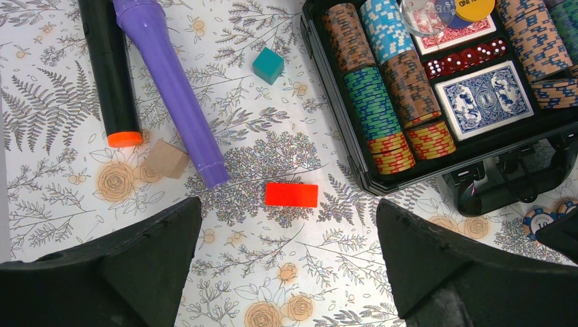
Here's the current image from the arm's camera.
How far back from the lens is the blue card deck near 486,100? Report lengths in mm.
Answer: About 310 mm.
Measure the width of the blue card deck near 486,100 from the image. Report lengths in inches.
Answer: About 2.6 in.
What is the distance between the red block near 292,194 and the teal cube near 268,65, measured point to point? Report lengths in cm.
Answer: About 14.0 cm.
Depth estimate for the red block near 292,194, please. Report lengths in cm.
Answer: About 30.8 cm.
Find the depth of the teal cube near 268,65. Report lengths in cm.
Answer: About 31.2 cm.
